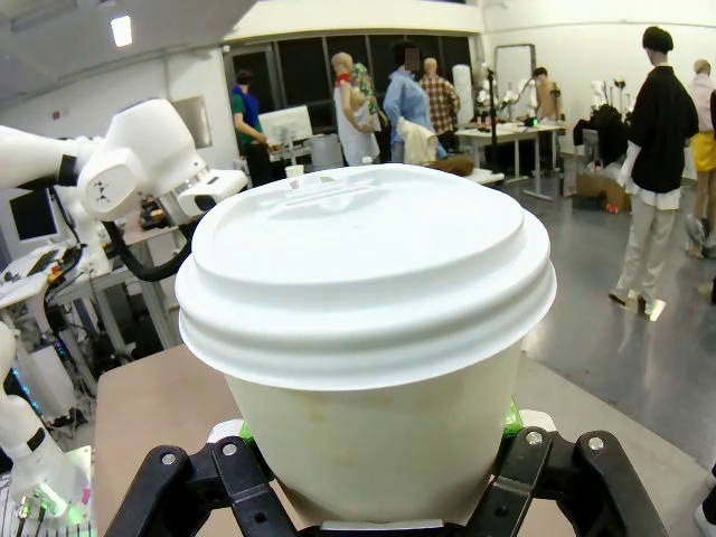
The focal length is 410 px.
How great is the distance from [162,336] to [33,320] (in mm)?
815

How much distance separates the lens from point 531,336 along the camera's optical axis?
7.236 ft

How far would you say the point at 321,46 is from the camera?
603.0 centimetres

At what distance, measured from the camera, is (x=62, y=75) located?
159.74 inches

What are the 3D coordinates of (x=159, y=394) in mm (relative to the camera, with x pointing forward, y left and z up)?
(736, 402, -238)

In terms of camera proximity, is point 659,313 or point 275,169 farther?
point 275,169

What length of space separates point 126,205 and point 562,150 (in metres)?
6.000

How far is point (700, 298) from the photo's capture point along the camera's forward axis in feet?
7.049

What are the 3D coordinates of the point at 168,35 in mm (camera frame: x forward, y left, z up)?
(4154, 2416, 3072)

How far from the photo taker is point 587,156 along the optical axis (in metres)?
3.909

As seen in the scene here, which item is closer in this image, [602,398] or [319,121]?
[602,398]

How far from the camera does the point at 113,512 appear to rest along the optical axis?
47.3 centimetres

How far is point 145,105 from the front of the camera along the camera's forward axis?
0.444 meters

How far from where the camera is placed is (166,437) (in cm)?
62.4

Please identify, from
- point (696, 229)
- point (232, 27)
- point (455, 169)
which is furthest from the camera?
point (232, 27)

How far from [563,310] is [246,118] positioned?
3529 mm

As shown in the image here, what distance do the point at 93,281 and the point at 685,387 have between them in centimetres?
308.1
